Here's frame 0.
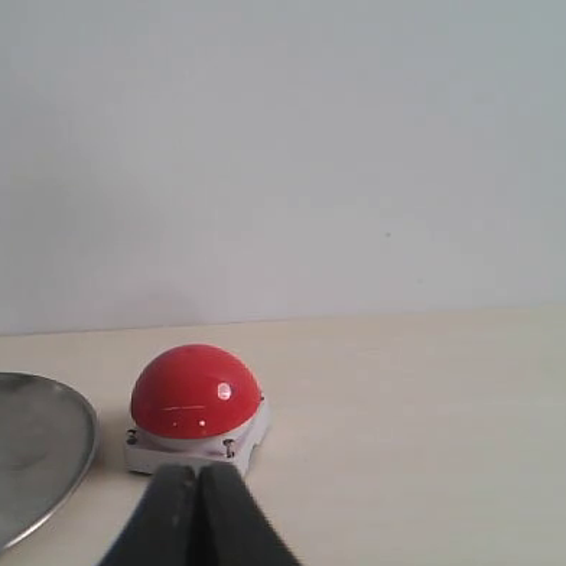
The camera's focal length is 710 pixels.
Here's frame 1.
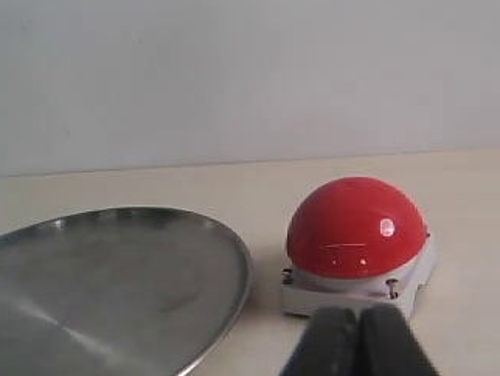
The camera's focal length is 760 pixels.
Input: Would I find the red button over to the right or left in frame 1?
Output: right
